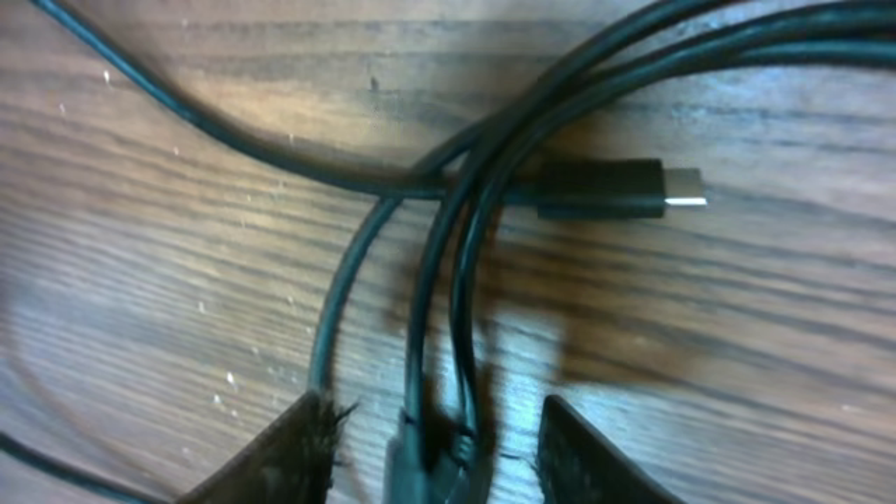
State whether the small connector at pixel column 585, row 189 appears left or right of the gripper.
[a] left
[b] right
[b]
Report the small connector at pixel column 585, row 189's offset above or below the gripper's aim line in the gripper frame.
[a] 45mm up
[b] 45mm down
[a]
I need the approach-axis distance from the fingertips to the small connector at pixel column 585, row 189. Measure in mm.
12mm
